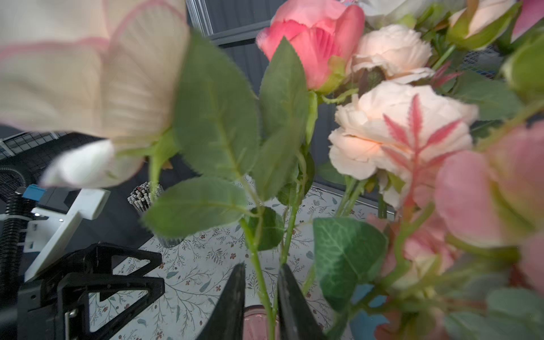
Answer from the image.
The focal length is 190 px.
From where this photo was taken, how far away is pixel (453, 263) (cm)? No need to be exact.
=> Around 7 cm.
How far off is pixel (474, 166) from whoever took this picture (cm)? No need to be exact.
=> Approximately 6 cm.
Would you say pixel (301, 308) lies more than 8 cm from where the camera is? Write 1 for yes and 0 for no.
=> 0
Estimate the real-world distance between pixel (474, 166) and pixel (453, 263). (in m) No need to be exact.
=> Just about 0.04 m.
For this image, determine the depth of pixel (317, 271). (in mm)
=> That's 82 mm.
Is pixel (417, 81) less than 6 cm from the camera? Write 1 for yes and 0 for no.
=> 0
